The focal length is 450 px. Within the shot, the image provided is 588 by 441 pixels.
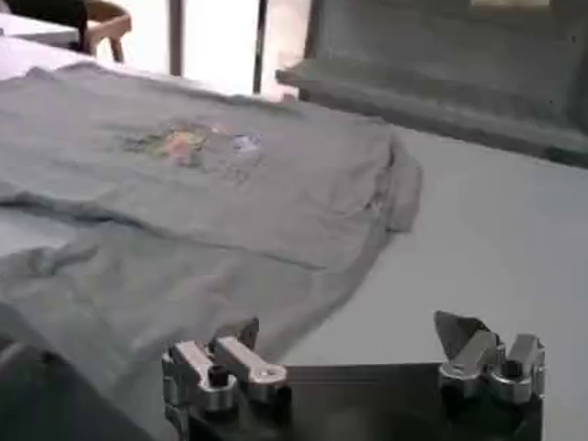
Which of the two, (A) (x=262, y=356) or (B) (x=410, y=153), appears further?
(B) (x=410, y=153)

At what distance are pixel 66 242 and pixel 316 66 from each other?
1232mm

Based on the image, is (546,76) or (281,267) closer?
(281,267)

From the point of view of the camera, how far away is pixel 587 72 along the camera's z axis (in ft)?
4.307

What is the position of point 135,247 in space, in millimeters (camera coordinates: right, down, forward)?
(-116, 20, 342)

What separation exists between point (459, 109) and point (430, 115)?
78 mm

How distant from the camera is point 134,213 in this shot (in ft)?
1.238

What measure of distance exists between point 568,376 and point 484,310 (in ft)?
0.232

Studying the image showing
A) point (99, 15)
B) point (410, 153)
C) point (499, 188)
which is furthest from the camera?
point (99, 15)

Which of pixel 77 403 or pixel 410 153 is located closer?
pixel 410 153

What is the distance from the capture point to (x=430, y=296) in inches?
12.90

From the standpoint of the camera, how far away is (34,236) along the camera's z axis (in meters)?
0.346

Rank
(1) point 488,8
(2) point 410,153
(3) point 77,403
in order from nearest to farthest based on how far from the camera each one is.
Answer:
(2) point 410,153
(3) point 77,403
(1) point 488,8

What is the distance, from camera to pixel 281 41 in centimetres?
187.2

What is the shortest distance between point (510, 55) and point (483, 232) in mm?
1251

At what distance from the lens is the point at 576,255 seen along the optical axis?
411 millimetres

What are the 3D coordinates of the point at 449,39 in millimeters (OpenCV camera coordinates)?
(524, -605, 1462)

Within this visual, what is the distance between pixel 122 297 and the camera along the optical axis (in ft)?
0.955

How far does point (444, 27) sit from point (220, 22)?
968 millimetres

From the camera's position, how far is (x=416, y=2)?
1450 millimetres

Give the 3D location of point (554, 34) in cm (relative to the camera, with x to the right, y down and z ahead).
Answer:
(83.2, -59.4, 135.1)

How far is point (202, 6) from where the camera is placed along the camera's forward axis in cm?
195.4

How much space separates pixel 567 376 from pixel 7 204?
432 millimetres
